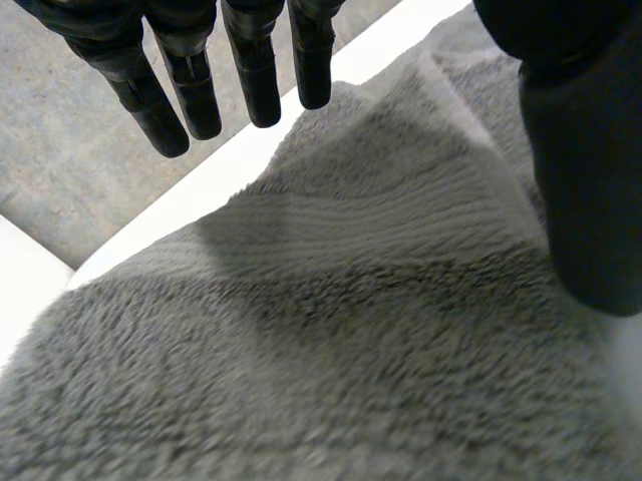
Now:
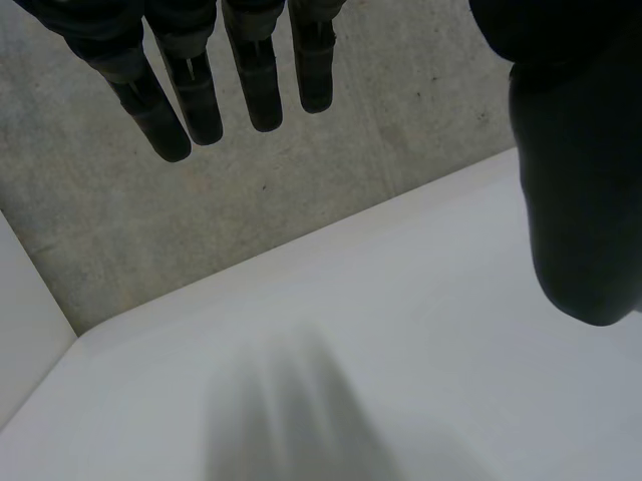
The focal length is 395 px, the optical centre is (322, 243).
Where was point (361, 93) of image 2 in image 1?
out of view
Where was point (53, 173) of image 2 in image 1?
out of view
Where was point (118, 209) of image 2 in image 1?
[61, 139]
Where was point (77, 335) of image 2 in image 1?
[74, 269]
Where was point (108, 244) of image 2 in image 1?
[66, 176]
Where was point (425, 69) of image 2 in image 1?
out of view
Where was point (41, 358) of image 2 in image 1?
[43, 295]
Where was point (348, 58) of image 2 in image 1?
out of view
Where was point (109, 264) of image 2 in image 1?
[76, 196]
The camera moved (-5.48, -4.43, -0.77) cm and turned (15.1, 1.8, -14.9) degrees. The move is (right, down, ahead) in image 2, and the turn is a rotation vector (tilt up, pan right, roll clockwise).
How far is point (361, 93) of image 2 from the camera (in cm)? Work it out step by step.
Same point in image 1: out of view, so can't triangulate
Depth by eye ≈ 65.3 cm
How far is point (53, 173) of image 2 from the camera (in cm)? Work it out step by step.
Same point in image 1: out of view, so can't triangulate
Depth by eye ≈ 56.2 cm
